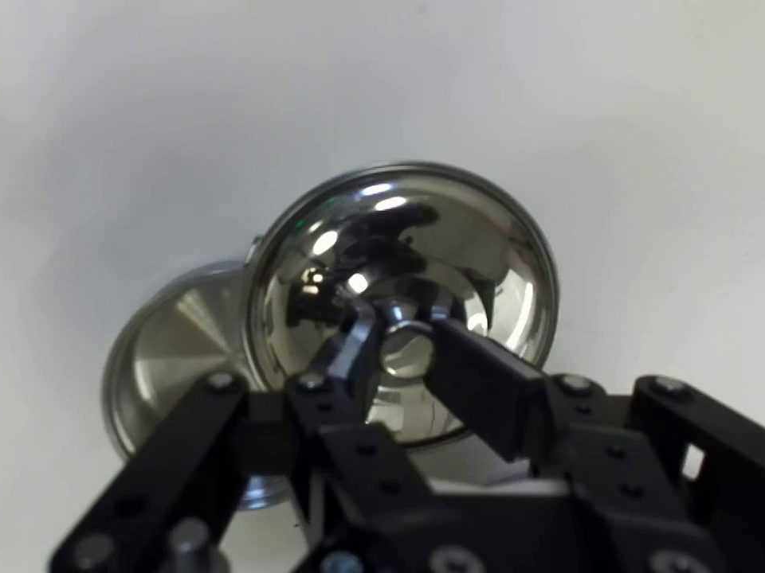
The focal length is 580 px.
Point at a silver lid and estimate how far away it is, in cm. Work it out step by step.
Location: (403, 225)
Endpoints: (264, 235), (546, 354)
Span in pixels = √((546 - 264)² + (354 - 235)²) = 306 px
True span ≈ 9.6 cm
Depth = focal length · true span / span in pixels = 580 · 9.6 / 306 = 18.2 cm
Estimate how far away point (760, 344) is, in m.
0.297
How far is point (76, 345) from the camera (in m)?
0.253
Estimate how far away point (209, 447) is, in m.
0.103
